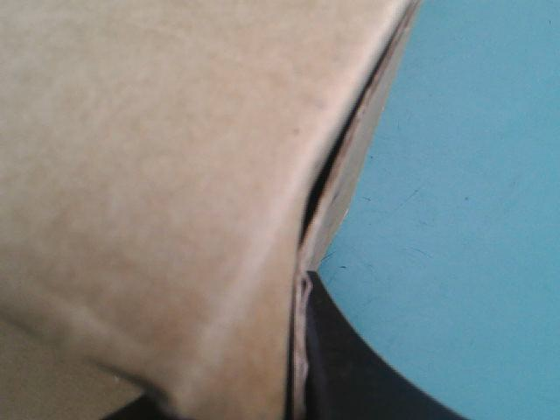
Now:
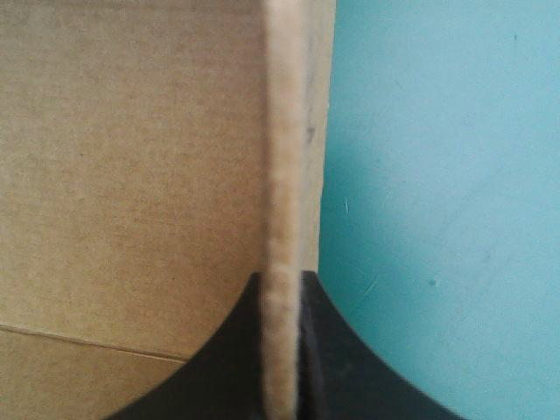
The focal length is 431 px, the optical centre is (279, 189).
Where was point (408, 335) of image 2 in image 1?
[439, 240]
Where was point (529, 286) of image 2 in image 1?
[545, 210]
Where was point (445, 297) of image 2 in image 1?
[475, 211]
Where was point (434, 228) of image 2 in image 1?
[471, 154]
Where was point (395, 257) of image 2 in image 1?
[435, 174]
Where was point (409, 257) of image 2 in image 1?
[447, 175]
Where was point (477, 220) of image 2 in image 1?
[508, 152]
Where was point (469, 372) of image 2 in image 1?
[489, 276]
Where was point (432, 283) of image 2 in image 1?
[466, 198]
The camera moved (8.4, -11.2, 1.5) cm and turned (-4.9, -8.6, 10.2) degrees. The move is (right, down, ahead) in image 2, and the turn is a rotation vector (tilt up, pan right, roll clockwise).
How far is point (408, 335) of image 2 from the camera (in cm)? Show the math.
Match in image 1: (439, 240)
Lens distortion: small
With the camera's turn undone = (439, 240) rotated by (4.9, 8.6, -10.2) degrees = (520, 168)
Parallax in y = 168 - 335 = -167 px
Pixels from centre = 168 - 189 = -21 px
Depth = (focal length * move down - pixels from centre * move ahead) / parallax = (431 * (-11.2) - (-21) * 1.5) / (-167) = (-4827.2 - (-31.5)) / (-167) = -4795.7 / (-167) = 28.7 cm
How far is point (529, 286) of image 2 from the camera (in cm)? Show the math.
Match in image 1: (545, 210)
Lens distortion: small
With the camera's turn undone = (545, 210) rotated by (4.9, 8.6, -10.2) degrees = (641, 114)
Parallax in y = 114 - 286 = -172 px
Pixels from centre = 114 - 189 = -75 px
Depth = (focal length * move down - pixels from centre * move ahead) / parallax = (431 * (-11.2) - (-75) * 1.5) / (-172) = (-4827.2 - (-112.5)) / (-172) = -4714.7 / (-172) = 27.4 cm
